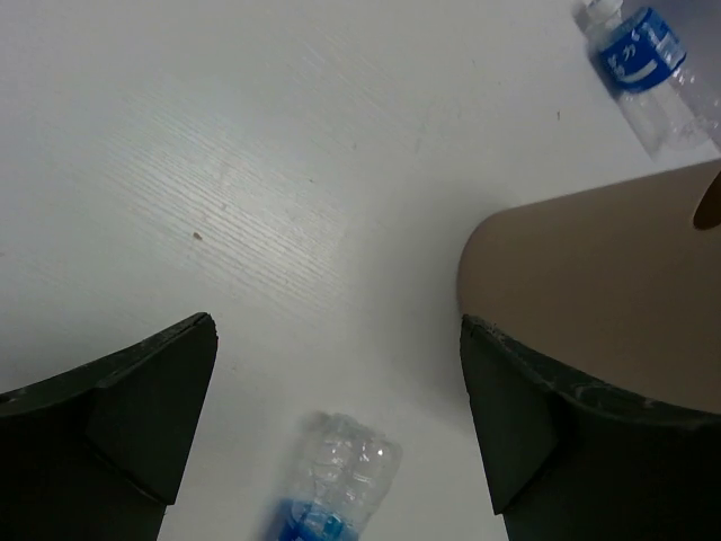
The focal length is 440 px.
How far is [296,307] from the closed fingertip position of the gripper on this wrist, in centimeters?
21.6

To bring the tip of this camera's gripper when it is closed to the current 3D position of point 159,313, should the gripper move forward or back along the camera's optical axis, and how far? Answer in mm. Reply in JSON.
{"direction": "forward", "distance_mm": 168}

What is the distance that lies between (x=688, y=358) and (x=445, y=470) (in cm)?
25.8

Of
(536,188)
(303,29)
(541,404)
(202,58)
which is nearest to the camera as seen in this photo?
(541,404)

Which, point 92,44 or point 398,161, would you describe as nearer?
point 92,44

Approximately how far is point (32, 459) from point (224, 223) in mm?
284

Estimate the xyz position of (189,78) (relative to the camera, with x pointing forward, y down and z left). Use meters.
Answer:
(0.324, -0.145, 0.120)

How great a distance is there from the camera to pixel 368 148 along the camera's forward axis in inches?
15.24

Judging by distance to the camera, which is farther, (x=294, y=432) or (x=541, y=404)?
(x=294, y=432)

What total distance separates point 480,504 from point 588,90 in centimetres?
47.4

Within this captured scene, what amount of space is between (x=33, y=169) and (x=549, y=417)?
1.087 feet

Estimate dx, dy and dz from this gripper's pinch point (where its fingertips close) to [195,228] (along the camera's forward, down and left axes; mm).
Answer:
(178, -51, 111)

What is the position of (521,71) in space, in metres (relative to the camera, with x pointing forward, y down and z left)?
(0.463, -0.214, -0.178)

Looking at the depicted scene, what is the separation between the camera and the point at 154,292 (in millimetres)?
317

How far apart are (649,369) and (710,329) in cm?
4.7

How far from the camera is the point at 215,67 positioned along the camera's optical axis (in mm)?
332

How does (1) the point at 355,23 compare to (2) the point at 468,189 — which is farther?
(2) the point at 468,189

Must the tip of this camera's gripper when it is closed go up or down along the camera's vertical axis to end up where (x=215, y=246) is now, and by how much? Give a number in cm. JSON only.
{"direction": "up", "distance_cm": 3.8}

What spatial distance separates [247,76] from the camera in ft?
1.122

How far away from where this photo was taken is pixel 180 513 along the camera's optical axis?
32.5 centimetres

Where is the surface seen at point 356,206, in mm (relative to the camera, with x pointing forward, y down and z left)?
(383, -59, -4)

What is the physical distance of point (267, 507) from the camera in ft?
1.158

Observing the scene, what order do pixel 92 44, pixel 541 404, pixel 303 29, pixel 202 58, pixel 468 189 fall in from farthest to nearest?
pixel 468 189 > pixel 303 29 > pixel 202 58 > pixel 92 44 > pixel 541 404

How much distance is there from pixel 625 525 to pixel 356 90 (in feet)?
1.230

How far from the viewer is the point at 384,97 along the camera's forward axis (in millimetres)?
393

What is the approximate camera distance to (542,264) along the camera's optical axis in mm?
332

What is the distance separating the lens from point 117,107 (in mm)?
305
